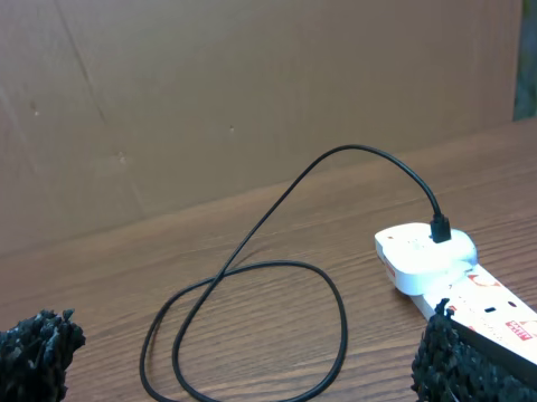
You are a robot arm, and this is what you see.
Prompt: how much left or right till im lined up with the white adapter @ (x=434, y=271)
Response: Estimate: 0.147 m to the right.

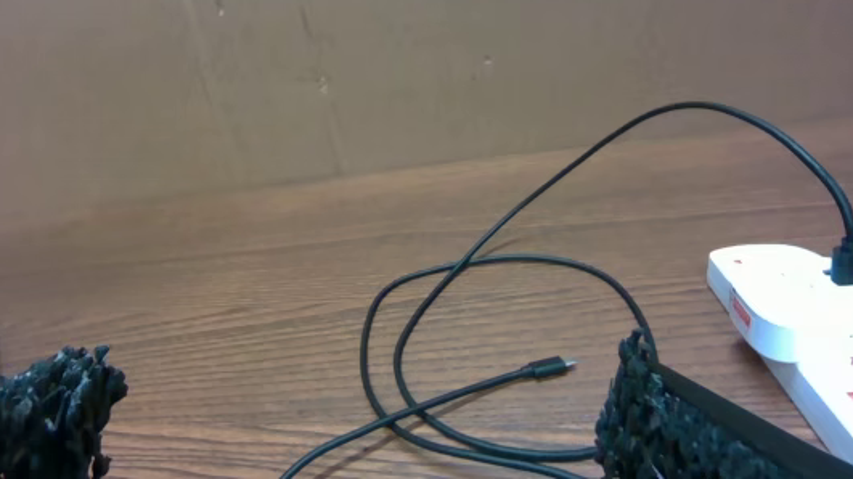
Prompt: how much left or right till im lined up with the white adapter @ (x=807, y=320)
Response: Estimate: 0.215 m to the right.

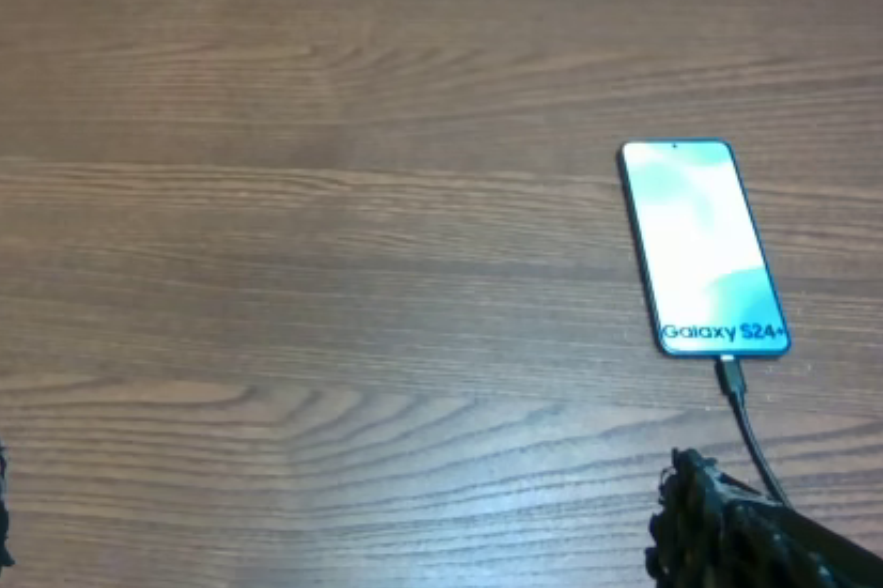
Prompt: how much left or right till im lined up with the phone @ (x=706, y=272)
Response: Estimate: 0.229 m to the right.

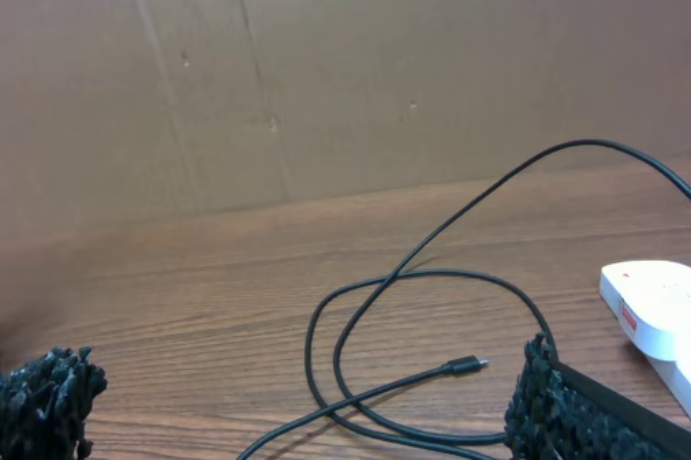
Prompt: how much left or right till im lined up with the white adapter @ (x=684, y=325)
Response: Estimate: 0.214 m to the right.

